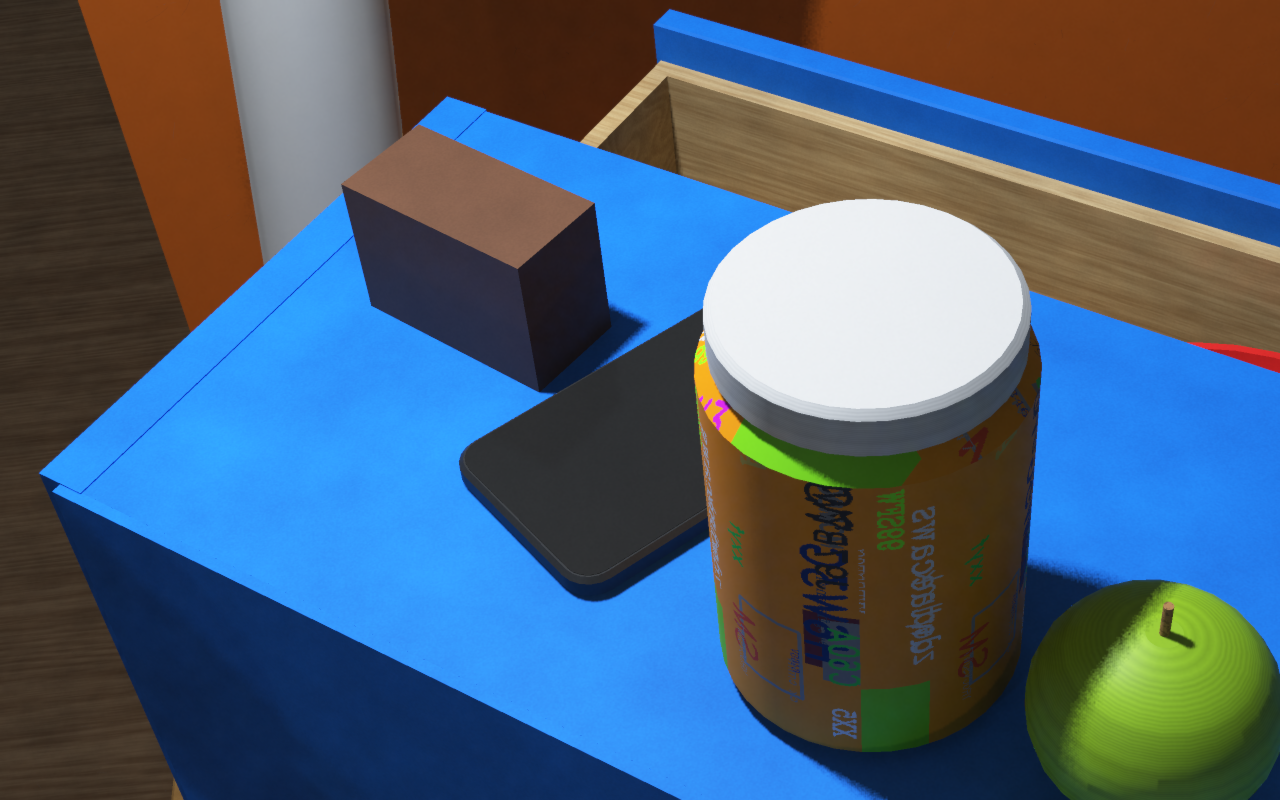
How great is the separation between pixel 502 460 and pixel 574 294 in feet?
0.197

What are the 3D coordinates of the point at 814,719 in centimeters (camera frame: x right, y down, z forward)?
(4.5, 8.2, 51.2)

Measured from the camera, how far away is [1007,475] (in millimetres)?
461

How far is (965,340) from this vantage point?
0.447 m

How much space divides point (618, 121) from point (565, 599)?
27.4 centimetres

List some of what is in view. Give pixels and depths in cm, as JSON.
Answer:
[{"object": "jar", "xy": [869, 469], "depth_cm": 44.5}]

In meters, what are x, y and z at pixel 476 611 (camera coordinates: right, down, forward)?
(-0.046, 0.060, 0.569)

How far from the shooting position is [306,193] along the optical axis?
3.289 ft

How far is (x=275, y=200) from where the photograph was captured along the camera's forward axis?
1013 mm

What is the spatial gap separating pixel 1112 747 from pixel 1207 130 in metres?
1.057

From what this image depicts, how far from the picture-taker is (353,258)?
0.683 m

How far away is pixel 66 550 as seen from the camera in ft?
7.703

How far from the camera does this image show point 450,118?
73.4 centimetres

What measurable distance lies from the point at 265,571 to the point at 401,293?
10.9 cm

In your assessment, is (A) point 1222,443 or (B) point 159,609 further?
(B) point 159,609

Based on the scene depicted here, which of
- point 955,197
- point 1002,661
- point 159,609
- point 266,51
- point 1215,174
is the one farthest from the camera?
point 266,51

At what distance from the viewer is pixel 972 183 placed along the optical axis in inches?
29.56

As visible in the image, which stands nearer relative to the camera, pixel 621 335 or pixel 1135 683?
pixel 1135 683
